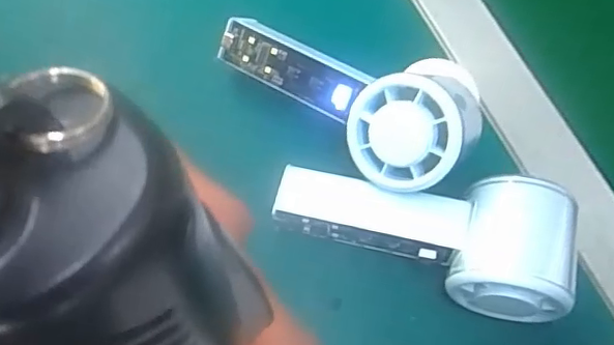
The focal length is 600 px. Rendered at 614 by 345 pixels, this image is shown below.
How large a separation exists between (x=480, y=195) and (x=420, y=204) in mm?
30

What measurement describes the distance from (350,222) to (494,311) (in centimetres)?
8.7

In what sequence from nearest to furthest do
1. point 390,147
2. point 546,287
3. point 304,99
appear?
point 546,287, point 390,147, point 304,99

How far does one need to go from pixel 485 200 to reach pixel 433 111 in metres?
0.05

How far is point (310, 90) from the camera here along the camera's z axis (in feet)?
1.10

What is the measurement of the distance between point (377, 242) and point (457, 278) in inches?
1.74

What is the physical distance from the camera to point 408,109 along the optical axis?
0.29 meters

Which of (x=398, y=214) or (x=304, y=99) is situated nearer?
(x=398, y=214)

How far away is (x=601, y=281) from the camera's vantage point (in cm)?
32.9

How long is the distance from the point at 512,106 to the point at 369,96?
0.12 metres

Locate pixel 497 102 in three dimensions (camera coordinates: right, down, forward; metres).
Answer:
(0.119, -0.044, 0.383)

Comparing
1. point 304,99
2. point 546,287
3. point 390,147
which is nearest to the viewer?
point 546,287

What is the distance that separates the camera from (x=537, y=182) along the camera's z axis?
29.2 cm

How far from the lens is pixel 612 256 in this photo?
1.106 feet

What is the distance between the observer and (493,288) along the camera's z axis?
0.925ft

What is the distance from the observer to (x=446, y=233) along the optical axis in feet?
0.98

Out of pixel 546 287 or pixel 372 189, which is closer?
pixel 546 287

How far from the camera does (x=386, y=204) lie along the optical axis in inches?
12.22

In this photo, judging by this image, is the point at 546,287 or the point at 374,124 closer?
the point at 546,287

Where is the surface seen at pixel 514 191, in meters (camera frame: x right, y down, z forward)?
(0.102, 0.009, 0.298)

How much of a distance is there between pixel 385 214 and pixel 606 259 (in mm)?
131

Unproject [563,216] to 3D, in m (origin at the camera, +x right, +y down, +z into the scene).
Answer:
(0.120, 0.021, 0.286)

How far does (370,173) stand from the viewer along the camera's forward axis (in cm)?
31.1
